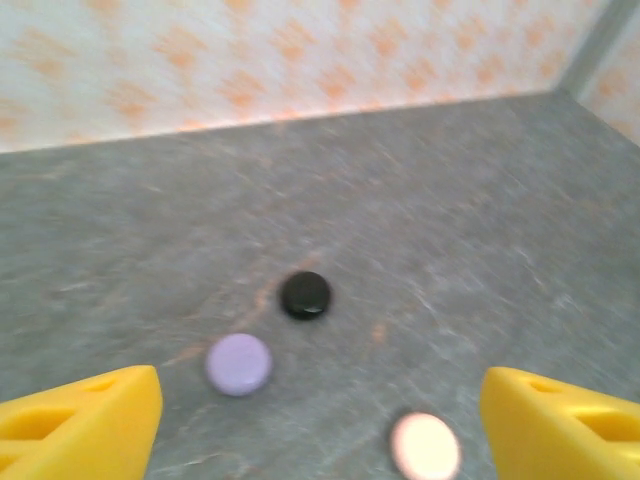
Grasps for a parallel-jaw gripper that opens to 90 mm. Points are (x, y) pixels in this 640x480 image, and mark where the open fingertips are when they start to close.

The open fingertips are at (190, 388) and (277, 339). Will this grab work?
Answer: Yes

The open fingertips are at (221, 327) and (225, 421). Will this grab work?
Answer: Yes

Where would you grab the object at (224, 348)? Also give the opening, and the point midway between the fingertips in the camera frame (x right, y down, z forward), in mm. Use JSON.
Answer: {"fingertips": [[196, 375], [281, 361]], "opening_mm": 70, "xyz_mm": [-61, 104, 321]}

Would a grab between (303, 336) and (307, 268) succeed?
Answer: Yes

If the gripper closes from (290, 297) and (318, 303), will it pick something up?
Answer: No

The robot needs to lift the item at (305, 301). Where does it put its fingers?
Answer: [[268, 294], [340, 306]]

